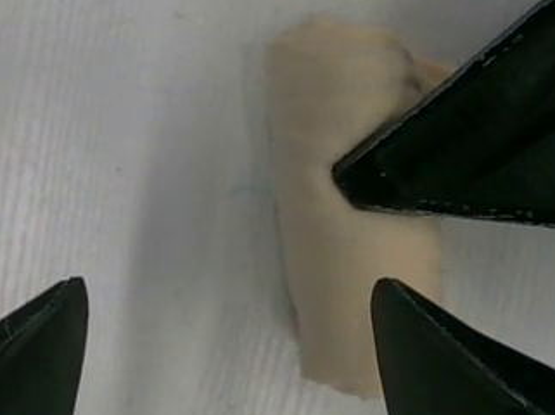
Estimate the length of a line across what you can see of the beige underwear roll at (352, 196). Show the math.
True span: about 10.3 cm
Edges: (347, 391), (358, 26)
Span in the image = sqrt((358 - 347)^2 + (391 - 26)^2) = 365 px
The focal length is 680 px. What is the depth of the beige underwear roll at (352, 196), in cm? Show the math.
Distance = focal length * true span / span in the image = 680 * 10.3 / 365 = 19.2 cm
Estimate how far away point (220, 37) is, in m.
0.222
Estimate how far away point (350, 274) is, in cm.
18.6
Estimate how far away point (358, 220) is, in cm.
18.5
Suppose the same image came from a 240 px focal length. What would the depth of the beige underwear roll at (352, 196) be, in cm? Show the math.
Distance = focal length * true span / span in the image = 240 * 10.3 / 365 = 6.8 cm
